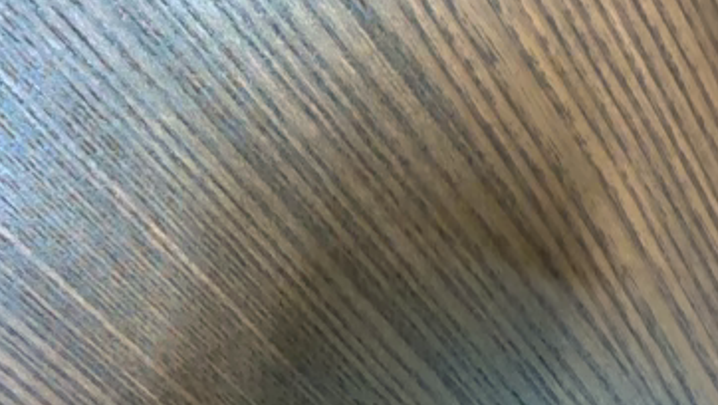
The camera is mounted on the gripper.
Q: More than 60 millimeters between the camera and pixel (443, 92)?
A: Yes
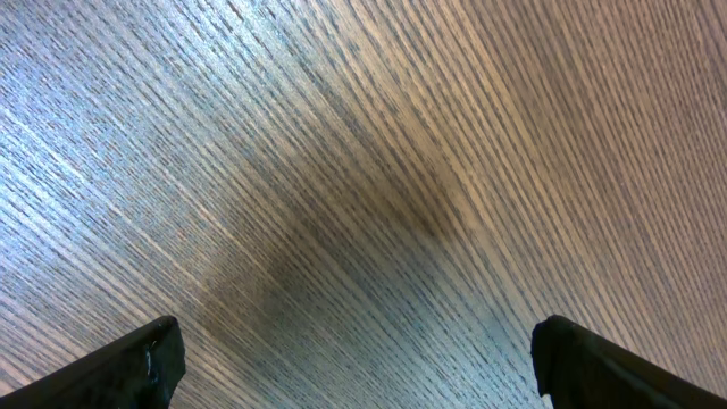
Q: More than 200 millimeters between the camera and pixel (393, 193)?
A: No
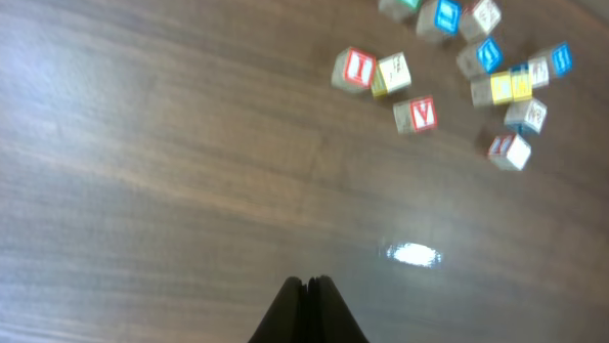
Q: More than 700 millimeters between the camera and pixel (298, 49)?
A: No
